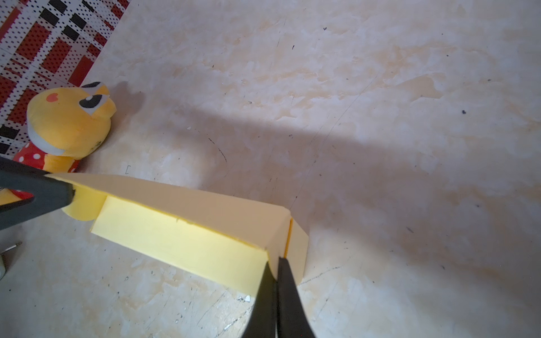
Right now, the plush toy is 349 mm from the gripper tips.
